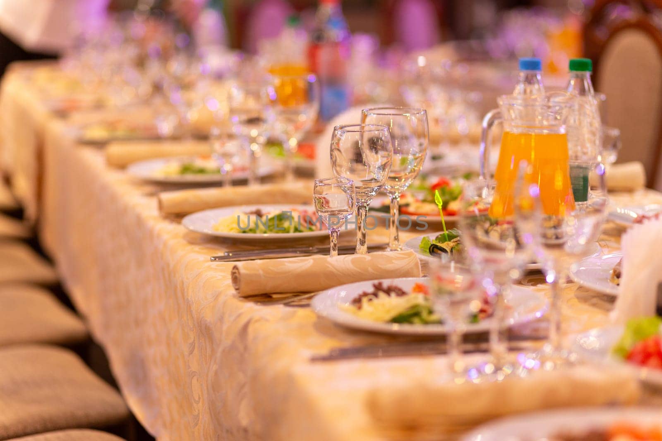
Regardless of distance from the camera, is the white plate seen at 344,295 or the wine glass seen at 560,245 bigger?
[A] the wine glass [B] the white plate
B
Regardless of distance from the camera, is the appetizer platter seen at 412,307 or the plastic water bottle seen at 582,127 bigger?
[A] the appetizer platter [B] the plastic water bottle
A
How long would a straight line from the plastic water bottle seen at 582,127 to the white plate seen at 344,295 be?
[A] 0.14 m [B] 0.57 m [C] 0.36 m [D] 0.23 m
B
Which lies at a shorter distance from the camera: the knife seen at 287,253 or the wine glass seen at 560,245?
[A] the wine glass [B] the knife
A
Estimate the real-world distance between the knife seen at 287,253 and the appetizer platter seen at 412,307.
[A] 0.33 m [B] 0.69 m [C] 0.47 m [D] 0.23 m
A
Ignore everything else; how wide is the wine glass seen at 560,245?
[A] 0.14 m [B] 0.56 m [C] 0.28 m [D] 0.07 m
D
